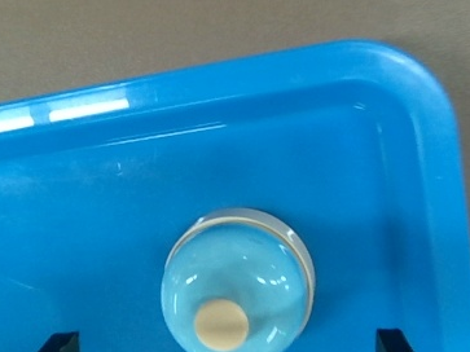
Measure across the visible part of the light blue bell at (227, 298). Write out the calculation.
True size ≈ 6.4 cm
Edges: (180, 346), (295, 231)
Size in pixels = √((295 - 180)² + (346 - 231)²) = 163 px
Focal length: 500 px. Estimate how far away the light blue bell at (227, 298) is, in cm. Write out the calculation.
Distance from the camera = focal length × true size / size in pixels = 500 × 6.4 / 163 = 19.6 cm
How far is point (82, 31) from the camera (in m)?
0.218
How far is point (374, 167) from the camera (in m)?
0.206
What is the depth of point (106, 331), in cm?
23.7
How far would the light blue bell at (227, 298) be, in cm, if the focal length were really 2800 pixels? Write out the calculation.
Distance from the camera = focal length × true size / size in pixels = 2800 × 6.4 / 163 = 109.9 cm
